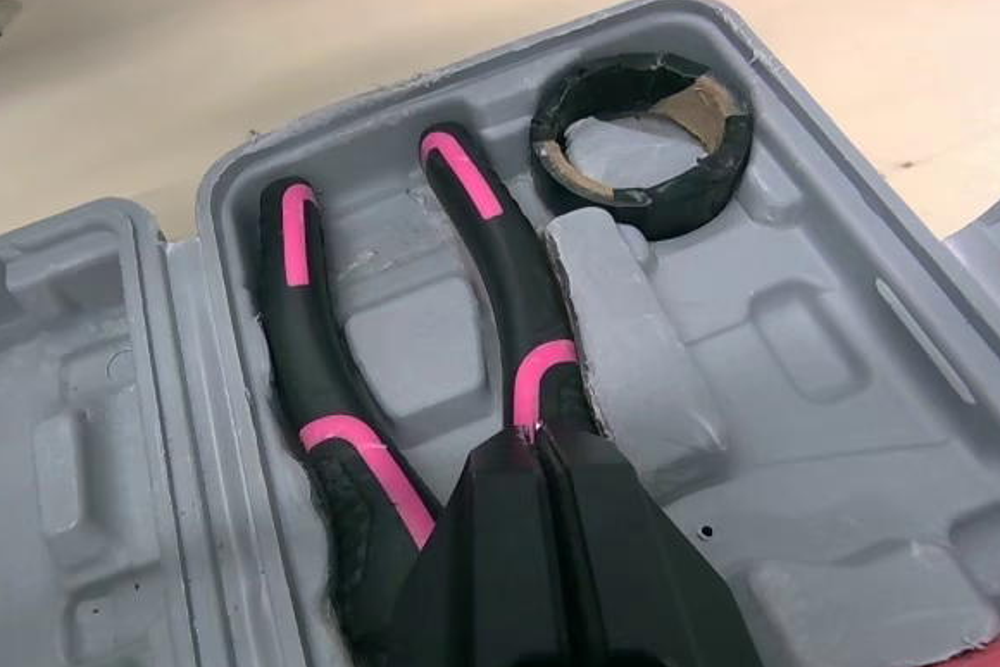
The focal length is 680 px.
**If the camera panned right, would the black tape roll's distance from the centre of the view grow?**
no

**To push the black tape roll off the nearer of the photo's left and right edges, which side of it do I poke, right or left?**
left

